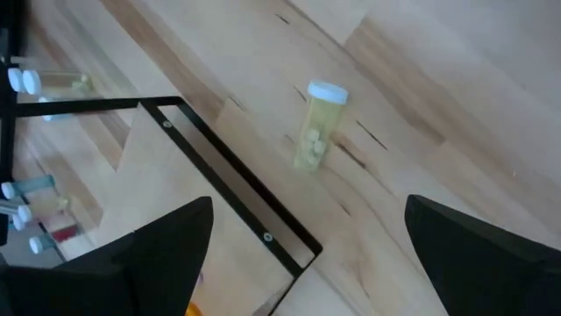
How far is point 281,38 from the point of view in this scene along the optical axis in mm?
216

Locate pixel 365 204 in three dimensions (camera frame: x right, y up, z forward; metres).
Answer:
(0.062, -0.034, 0.213)

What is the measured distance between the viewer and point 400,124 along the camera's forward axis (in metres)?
0.188

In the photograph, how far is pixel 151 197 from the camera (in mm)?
276

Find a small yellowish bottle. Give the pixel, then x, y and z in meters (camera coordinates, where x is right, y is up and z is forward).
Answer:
(316, 125), at (0.026, 0.026, 0.217)

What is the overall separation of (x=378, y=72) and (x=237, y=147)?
138 mm

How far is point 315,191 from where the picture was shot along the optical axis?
232 millimetres

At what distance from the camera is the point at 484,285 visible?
6.9cm

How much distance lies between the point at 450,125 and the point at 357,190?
0.076 metres

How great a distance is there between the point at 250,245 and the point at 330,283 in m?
0.081

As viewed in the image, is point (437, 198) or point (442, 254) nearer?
point (442, 254)

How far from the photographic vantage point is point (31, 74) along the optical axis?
312 mm

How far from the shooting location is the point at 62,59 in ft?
1.261

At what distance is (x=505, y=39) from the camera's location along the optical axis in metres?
0.152

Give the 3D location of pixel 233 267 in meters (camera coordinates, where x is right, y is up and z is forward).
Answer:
(-0.041, -0.091, 0.240)

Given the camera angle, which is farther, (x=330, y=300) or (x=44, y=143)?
(x=44, y=143)

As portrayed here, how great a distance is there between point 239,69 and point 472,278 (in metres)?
0.217

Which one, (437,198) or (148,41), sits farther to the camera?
(148,41)
